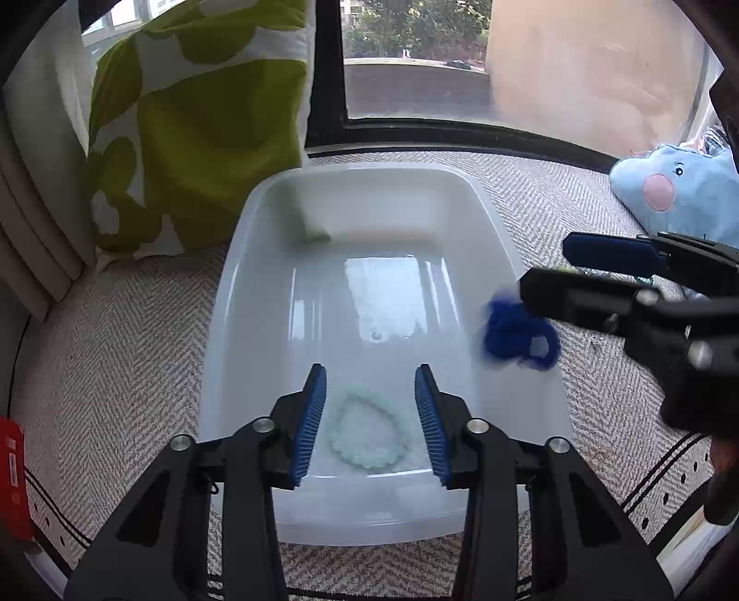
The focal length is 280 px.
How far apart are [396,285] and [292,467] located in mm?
207

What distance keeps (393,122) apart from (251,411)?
0.46m

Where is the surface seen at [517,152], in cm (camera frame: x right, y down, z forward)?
(28.4, -28.3, 43.3)

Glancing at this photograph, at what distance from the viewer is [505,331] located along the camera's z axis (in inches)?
5.26

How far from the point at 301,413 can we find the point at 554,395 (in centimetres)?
14.2

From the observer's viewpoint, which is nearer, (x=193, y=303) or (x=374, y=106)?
(x=193, y=303)

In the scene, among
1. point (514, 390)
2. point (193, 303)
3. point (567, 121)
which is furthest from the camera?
point (567, 121)

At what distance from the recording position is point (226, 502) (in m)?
0.05

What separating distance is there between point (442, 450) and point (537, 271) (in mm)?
66

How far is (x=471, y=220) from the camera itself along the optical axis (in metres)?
0.23

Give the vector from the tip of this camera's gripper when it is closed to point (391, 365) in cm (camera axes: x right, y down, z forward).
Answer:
(1.8, 1.6, 8.7)

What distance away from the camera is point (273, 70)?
198 millimetres

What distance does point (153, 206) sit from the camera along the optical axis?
0.745 feet

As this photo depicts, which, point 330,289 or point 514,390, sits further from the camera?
point 330,289

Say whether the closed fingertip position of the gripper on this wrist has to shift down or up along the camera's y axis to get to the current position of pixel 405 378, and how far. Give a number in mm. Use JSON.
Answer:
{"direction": "down", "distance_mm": 24}

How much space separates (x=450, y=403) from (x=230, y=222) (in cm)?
25.6

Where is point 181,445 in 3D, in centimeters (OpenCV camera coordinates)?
(-5.5, 4.2, 6.2)

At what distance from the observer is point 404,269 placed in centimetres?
26.8

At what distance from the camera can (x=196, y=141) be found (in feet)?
0.68

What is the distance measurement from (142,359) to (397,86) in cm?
52.5

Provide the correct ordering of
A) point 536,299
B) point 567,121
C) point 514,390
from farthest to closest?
1. point 567,121
2. point 514,390
3. point 536,299

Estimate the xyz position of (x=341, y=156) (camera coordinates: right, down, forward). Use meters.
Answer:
(-0.043, -0.224, 0.398)

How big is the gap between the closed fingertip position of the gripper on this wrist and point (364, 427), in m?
0.08

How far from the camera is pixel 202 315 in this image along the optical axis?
24.6 centimetres

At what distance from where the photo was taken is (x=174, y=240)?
0.899 feet

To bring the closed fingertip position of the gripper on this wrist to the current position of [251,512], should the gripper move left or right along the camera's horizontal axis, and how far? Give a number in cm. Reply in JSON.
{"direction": "left", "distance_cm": 2.6}

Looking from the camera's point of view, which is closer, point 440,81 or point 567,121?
point 440,81
